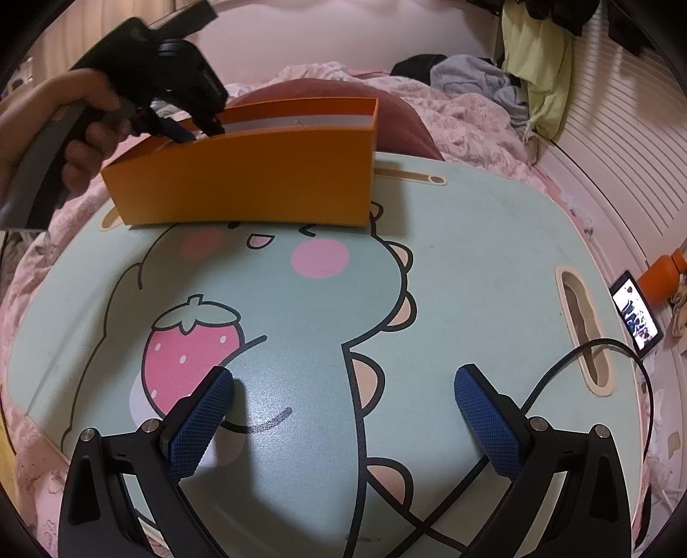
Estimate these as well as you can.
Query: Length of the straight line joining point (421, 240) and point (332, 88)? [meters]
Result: 0.238
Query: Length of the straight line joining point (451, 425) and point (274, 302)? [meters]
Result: 0.108
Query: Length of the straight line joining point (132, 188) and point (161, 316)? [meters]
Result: 0.118
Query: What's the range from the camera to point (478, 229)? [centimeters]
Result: 17.8
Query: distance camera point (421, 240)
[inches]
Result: 6.7
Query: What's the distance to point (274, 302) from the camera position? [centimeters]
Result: 14.0
